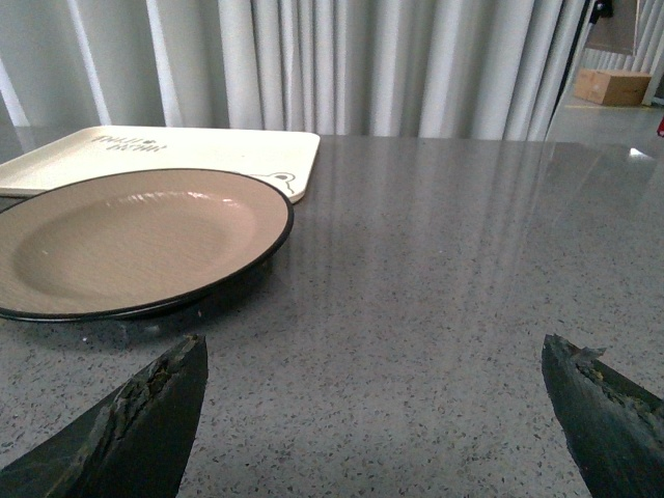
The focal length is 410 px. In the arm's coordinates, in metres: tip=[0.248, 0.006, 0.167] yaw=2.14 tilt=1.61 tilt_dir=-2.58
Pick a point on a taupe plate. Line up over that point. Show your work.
Taupe plate: at (139, 243)
Going straight down, the gripper lands: below the picture
Gap right in the picture ≈ -0.166 m
Gap up in the picture ≈ 0.223 m
Picture right, in the arm's axes = (cos(yaw), sin(yaw)) = (cos(2.14), sin(2.14)) = (-0.539, 0.842)
Picture up, in the arm's axes = (-sin(yaw), cos(yaw)) = (-0.842, -0.539)
Move = gap right × picture right + gap up × picture up = -0.166 × (-0.539, 0.842) + 0.223 × (-0.842, -0.539) = (-0.098, -0.260) m
Target = tip + move = (0.248, 0.006) + (-0.098, -0.260) = (0.150, -0.254) m
Length of the move = √((-0.098)² + (-0.260)²) = 0.278 m
Already lined up (within 0.02 m)? 0.278 ≥ 0.02, so no
